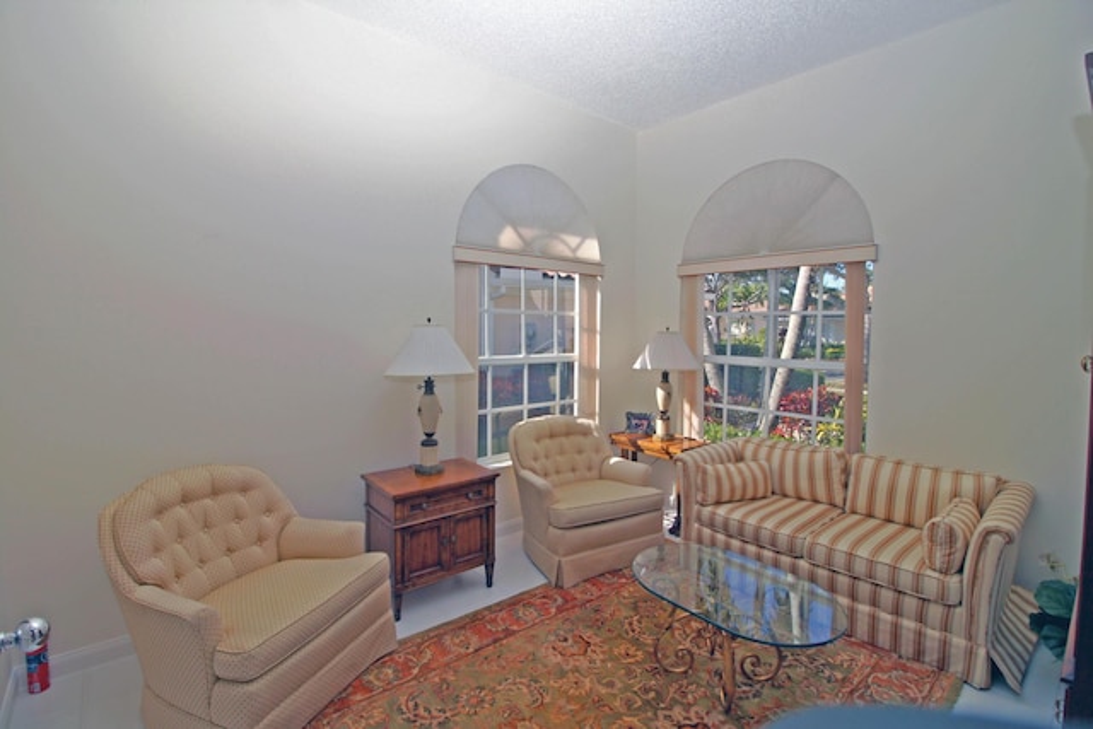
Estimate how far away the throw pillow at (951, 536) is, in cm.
253.3
